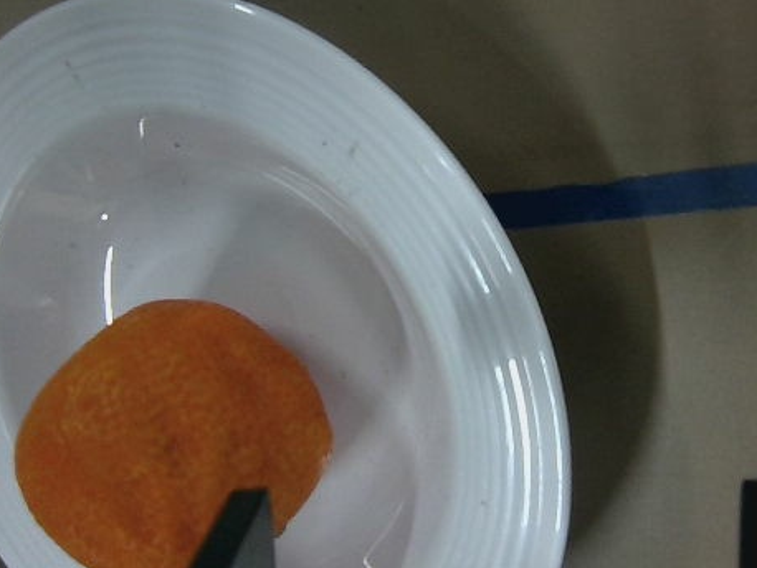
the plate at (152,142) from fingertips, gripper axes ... 9.1 cm to the left, 7.4 cm up, 5.8 cm forward
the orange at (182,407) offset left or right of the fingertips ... 7.3 cm to the left
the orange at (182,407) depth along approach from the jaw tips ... 1.9 cm
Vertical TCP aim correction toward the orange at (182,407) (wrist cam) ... Up
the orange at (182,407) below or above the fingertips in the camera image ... Above
